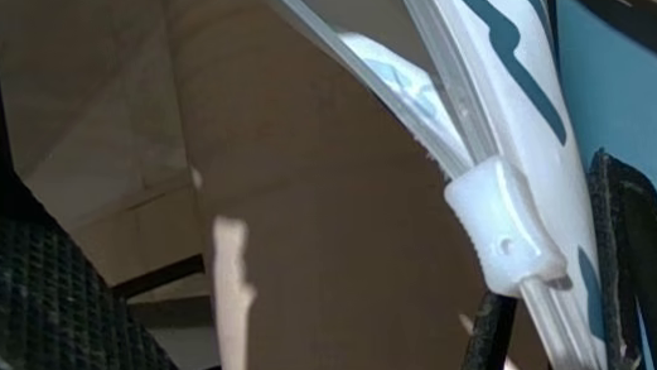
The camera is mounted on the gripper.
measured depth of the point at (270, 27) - 29 centimetres.
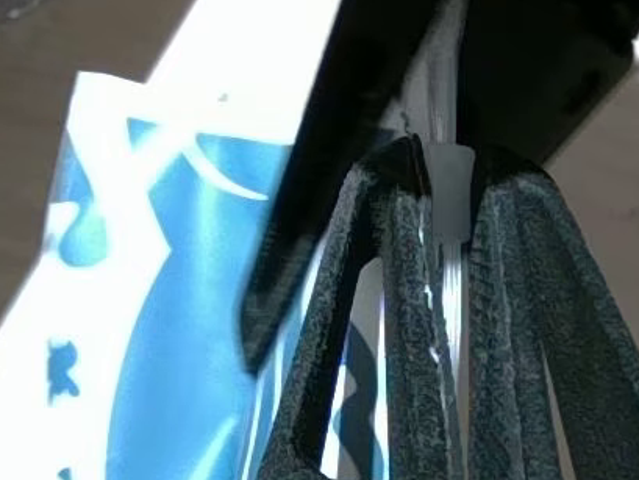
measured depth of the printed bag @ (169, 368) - 29 centimetres.
